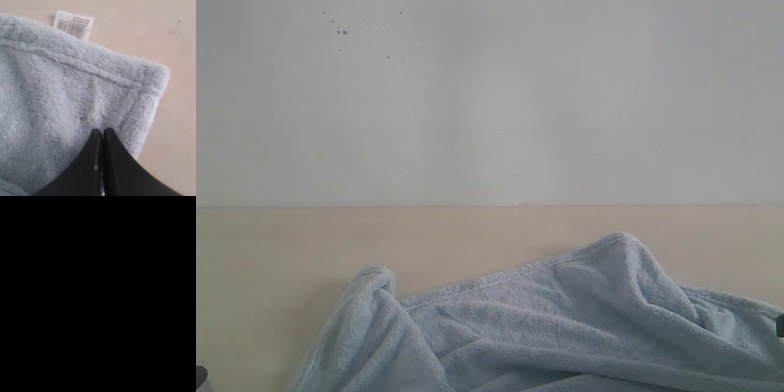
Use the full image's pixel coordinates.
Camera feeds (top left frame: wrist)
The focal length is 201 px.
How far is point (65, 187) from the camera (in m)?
0.062
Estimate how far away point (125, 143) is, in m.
0.125
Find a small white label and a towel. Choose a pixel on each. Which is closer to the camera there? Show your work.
Small white label: at (74, 23), depth ≈ 16.0 cm
Towel: at (46, 102), depth ≈ 13.6 cm
Compare the depths: 13.6 < 16.0
Closer to the camera: towel
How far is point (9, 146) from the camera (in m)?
0.134
